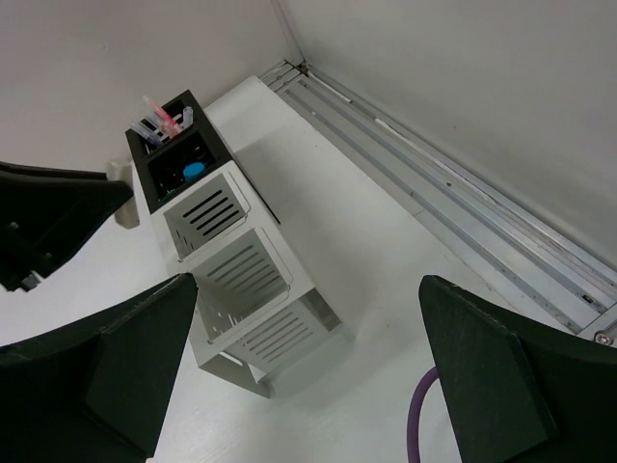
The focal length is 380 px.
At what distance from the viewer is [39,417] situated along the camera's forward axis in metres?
0.07

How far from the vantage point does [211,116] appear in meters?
0.70

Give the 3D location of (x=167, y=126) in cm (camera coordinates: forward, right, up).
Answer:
(50.3, -18.3, 13.7)

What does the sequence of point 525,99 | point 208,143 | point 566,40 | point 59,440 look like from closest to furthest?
point 59,440
point 566,40
point 525,99
point 208,143

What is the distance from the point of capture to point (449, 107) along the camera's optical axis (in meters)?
0.45

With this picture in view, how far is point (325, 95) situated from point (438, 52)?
0.27 m

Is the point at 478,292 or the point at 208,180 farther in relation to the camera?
the point at 208,180

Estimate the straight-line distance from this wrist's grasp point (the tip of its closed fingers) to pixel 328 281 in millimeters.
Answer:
283

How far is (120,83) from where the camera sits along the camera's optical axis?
2.078 ft

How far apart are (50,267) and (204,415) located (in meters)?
0.23

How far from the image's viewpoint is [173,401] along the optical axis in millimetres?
416

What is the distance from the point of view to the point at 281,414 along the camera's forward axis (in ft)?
1.21

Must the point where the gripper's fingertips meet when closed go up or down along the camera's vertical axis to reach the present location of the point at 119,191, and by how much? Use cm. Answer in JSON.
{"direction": "up", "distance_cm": 5.0}

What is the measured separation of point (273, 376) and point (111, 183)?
0.24 metres

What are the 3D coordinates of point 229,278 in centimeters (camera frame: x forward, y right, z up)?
(36.4, -7.2, -4.6)

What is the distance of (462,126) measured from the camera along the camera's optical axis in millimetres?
455

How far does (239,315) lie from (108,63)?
482 millimetres

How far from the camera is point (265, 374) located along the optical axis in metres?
0.38

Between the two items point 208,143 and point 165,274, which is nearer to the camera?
point 208,143

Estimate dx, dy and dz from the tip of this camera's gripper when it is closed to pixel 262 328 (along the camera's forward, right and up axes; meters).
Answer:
(0.140, -0.032, -0.054)

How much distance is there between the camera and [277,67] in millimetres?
749

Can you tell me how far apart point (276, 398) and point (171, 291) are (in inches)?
11.43

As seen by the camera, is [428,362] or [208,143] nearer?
[428,362]

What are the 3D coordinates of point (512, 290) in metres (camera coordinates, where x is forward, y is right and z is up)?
(0.365, 0.201, -0.059)

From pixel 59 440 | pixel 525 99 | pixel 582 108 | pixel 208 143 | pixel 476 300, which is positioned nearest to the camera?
pixel 59 440

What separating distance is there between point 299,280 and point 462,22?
0.28 m

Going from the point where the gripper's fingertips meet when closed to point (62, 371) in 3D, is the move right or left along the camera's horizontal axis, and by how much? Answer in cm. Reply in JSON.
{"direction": "left", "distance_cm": 4.7}
